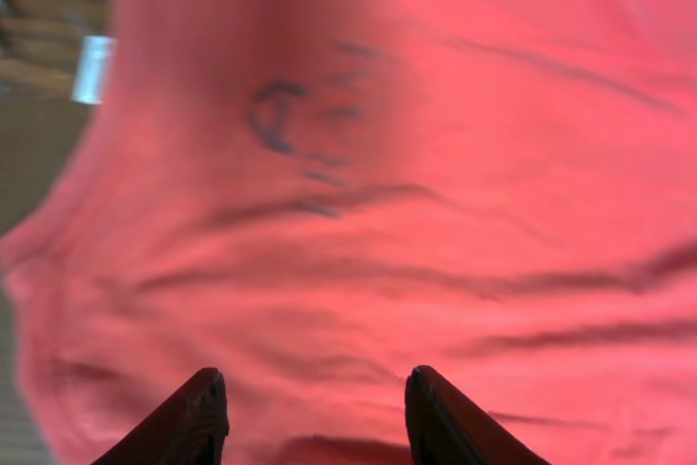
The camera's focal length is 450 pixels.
1. How much further along its pointing direction must the tool tip go to reach the level of the small white label? If it isn't there, say "NOT_FOUND".
about 154 mm
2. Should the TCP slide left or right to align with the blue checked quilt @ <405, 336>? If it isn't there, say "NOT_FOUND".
NOT_FOUND
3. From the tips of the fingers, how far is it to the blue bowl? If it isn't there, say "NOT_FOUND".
NOT_FOUND
